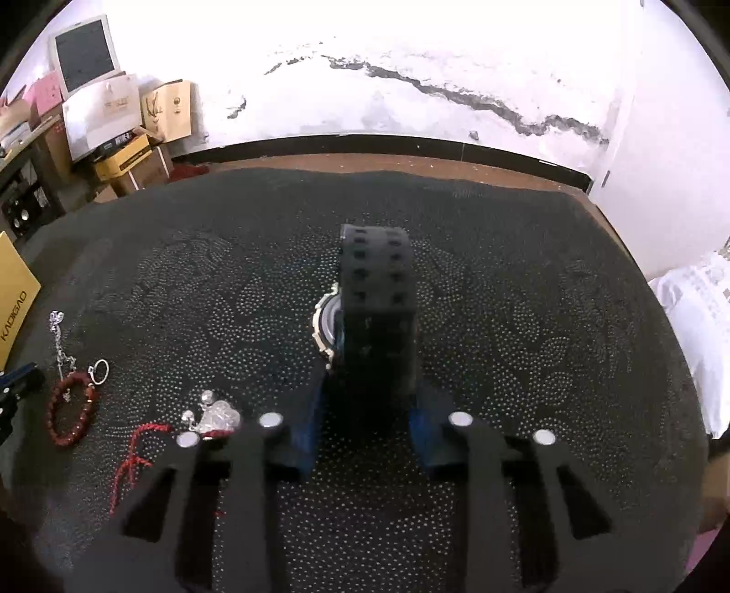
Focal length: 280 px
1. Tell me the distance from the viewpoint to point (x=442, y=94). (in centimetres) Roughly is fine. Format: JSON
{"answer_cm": 100}
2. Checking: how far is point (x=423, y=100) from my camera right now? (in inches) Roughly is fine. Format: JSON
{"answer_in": 41}
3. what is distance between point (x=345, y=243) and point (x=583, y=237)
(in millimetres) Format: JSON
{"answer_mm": 233}
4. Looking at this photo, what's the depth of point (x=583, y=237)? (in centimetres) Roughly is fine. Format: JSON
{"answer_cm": 20}
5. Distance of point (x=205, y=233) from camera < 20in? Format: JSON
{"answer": true}
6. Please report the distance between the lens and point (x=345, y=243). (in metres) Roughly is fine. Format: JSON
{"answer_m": 0.11}
